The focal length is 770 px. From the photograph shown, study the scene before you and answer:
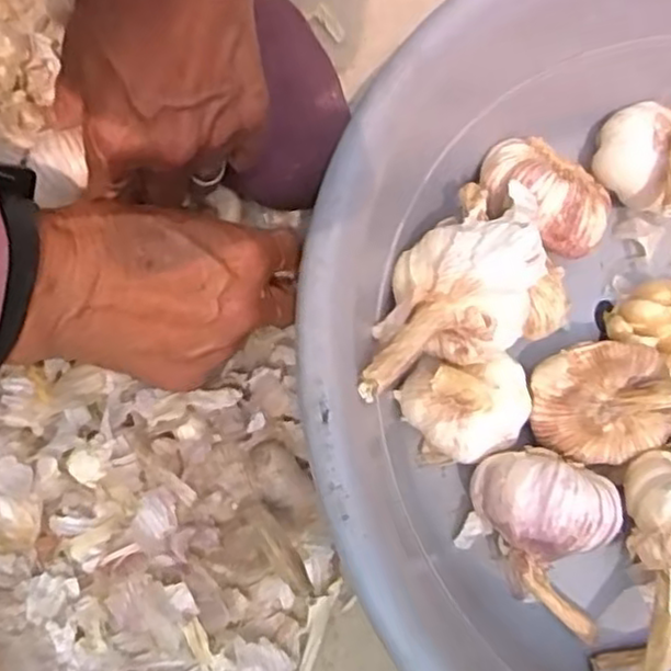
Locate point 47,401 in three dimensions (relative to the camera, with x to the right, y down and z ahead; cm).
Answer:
(-13.4, 3.1, 35.9)

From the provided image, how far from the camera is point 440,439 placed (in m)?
0.349

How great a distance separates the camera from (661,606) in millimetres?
324

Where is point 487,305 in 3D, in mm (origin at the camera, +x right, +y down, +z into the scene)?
(62, -12, 311)

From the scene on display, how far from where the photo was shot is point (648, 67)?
38.7 centimetres

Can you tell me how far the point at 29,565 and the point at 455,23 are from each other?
0.298 m

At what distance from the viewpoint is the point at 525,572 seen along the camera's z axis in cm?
33.8

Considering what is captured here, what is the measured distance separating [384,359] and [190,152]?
122 millimetres

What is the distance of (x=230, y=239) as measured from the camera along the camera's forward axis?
32.4 centimetres

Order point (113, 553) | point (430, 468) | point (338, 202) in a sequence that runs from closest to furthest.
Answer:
1. point (338, 202)
2. point (113, 553)
3. point (430, 468)

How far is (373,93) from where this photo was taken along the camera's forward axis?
0.967ft

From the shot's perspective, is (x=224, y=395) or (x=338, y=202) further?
(x=224, y=395)

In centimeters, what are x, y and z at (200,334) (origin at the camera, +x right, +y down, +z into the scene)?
(-5.7, 0.0, 32.2)

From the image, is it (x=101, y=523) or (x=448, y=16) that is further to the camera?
(x=101, y=523)

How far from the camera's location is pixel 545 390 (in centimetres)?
35.7

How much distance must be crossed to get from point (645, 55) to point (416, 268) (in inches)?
6.81

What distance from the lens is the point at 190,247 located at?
0.315m

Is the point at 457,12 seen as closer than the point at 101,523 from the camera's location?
Yes

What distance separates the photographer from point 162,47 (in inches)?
11.62

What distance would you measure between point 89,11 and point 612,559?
1.084 ft

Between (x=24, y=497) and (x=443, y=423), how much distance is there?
0.192 m

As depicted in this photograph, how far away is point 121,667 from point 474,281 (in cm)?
22.8

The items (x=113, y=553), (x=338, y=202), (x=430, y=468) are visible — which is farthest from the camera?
(x=430, y=468)
